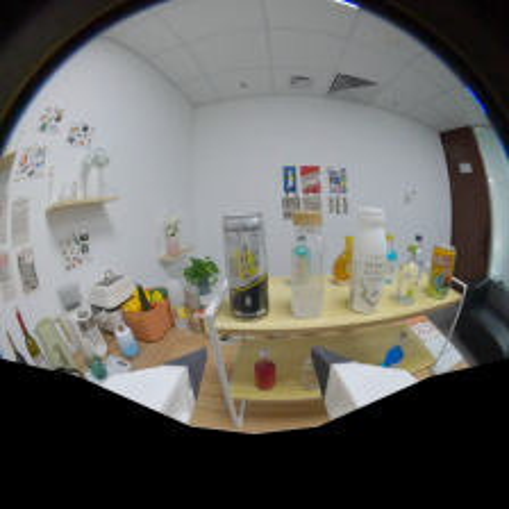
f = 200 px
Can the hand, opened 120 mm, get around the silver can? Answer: yep
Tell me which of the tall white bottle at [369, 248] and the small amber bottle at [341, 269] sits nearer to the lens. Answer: the tall white bottle
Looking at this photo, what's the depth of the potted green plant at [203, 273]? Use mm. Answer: around 1451 mm
